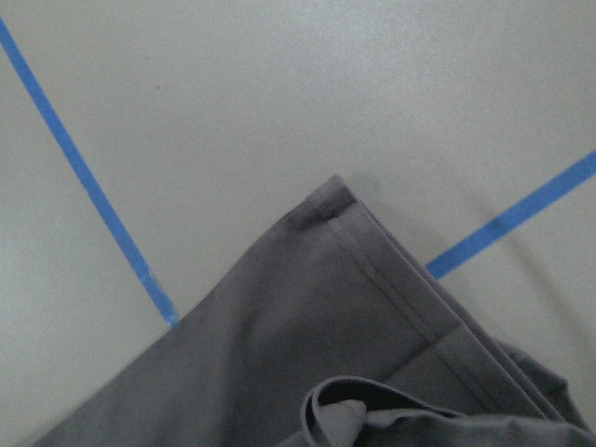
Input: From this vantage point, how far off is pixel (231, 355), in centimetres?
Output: 24.7 cm
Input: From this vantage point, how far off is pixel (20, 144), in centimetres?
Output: 29.2 cm
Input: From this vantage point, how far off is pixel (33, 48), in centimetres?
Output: 29.3 cm
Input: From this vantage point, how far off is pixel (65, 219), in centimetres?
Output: 28.0 cm
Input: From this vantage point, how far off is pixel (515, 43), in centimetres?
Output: 22.2 cm
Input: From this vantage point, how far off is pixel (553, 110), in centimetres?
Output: 21.6 cm
